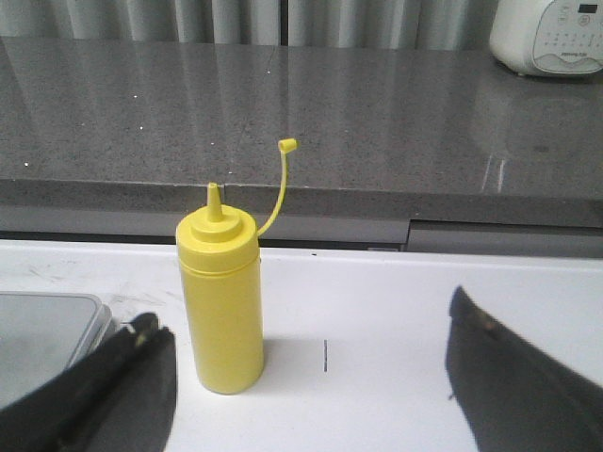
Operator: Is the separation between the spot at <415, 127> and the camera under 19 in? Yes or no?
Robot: No.
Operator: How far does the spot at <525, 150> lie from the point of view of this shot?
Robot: ~62.6 cm.
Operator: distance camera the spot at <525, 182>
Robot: ~55.6 cm.
